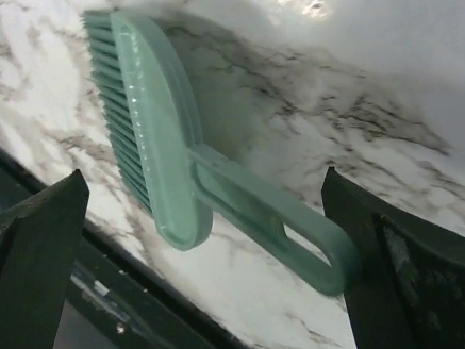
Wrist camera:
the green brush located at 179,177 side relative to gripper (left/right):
left
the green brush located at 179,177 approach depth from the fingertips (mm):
23
